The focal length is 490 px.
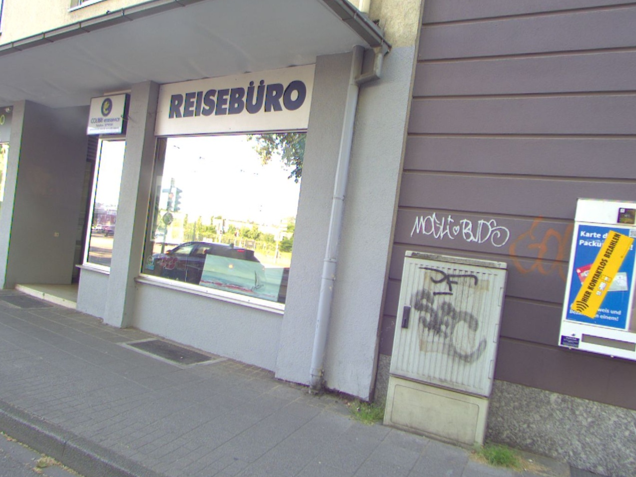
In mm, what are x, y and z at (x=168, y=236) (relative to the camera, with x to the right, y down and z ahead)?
(-1928, -33, 6245)

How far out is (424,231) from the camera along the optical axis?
4319mm

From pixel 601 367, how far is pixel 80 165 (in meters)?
8.78

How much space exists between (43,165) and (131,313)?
3.93 m

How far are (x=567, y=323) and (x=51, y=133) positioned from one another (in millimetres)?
8561

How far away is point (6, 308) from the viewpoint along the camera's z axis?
6.82 metres

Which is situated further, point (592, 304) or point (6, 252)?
point (6, 252)

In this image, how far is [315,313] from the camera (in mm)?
4716

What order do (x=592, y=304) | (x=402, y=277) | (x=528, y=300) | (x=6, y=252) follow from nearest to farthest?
1. (x=592, y=304)
2. (x=528, y=300)
3. (x=402, y=277)
4. (x=6, y=252)

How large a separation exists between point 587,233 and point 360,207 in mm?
1775

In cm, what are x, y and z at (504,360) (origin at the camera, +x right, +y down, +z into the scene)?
(146, 93, 396)

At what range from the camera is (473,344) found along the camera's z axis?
377 cm

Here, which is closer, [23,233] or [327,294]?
[327,294]

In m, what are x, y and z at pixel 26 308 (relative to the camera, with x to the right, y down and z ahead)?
(-4.31, 0.99, 6.96)

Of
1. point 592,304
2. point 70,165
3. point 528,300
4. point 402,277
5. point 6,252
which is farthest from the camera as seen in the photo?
point 70,165

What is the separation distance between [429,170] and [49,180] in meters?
7.21

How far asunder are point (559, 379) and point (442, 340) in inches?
35.5

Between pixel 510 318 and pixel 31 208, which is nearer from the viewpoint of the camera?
pixel 510 318

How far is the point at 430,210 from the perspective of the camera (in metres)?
4.33

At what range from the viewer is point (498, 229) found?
4094 millimetres

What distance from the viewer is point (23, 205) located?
8.26 metres

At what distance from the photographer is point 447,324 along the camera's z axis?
388cm

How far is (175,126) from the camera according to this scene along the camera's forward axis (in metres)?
6.20
